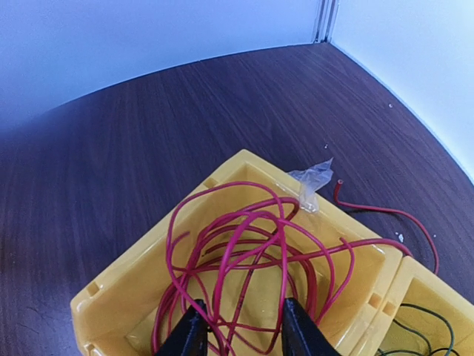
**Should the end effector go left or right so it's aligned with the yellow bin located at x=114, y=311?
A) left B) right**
A) left

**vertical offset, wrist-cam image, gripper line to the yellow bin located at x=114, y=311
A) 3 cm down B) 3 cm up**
A) 3 cm down

